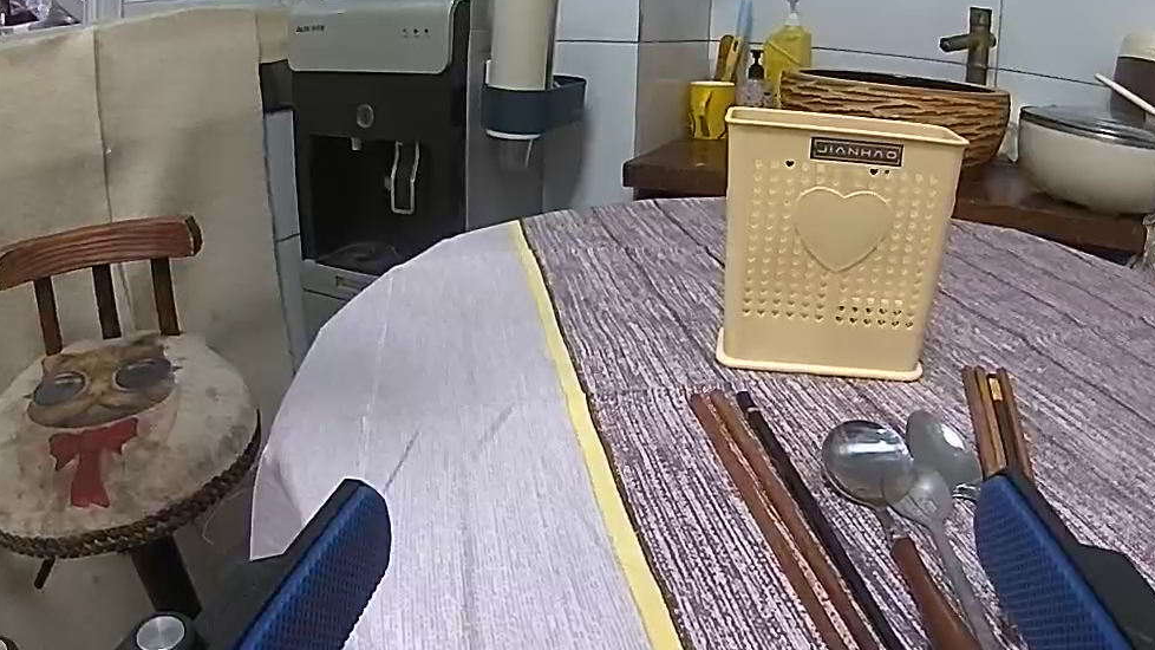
[request] Grasp planning: width of the cream perforated utensil holder @ (839, 210)? A rough figure will do.
[reply] 5in.
[request] Depth estimate for the black chopstick @ (767, 435), please.
A: 30in
B: 15in
C: 7in
D: 62in
[reply] B
